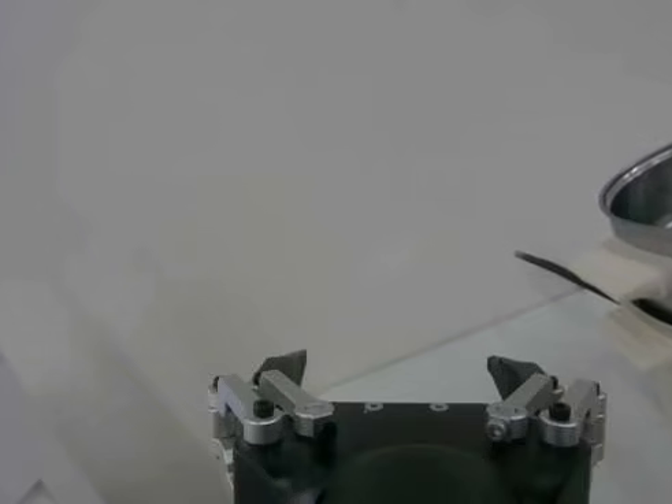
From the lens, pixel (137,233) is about 0.677 m away.
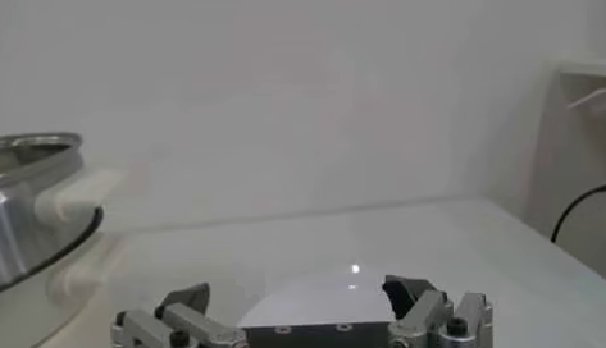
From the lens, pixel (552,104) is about 0.755 m away.
